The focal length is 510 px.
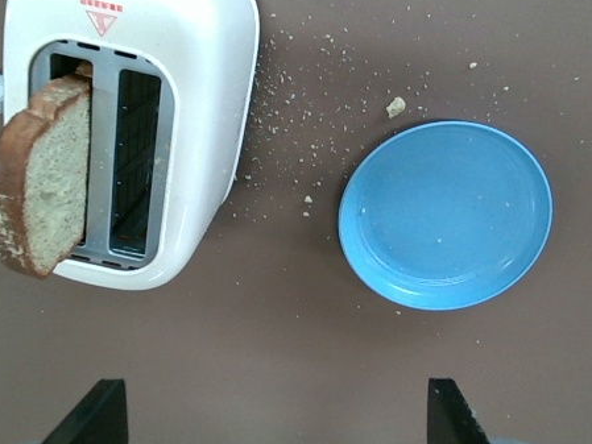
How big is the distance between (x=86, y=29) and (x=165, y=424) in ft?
1.712

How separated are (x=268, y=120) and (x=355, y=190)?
10.3cm

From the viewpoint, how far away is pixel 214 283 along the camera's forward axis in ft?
1.822

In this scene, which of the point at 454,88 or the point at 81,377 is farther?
the point at 81,377

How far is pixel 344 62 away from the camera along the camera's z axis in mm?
440

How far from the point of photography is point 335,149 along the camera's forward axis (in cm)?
47.7

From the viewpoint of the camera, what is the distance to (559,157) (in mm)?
463

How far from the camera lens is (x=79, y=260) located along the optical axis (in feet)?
1.184

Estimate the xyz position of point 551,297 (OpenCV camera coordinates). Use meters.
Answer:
(0.269, 0.079, 0.531)

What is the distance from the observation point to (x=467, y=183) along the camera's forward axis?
0.475 m

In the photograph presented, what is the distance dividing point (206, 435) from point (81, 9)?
0.543 meters

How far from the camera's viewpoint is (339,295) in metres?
0.550

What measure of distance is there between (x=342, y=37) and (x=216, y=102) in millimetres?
165

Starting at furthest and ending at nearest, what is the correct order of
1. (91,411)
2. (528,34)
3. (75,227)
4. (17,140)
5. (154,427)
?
(154,427), (528,34), (75,227), (17,140), (91,411)

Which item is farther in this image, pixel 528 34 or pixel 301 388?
pixel 301 388

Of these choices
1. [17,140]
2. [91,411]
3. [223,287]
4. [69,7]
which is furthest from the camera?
[223,287]

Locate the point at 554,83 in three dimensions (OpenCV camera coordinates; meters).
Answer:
(0.227, -0.121, 0.433)

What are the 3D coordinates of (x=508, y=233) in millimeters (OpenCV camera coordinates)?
(208, 11, 493)

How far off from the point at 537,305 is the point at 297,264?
0.258m

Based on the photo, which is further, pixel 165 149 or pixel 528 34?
pixel 528 34

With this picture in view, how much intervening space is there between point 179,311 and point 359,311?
198mm

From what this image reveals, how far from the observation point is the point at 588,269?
0.513m

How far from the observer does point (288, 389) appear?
2.018 feet
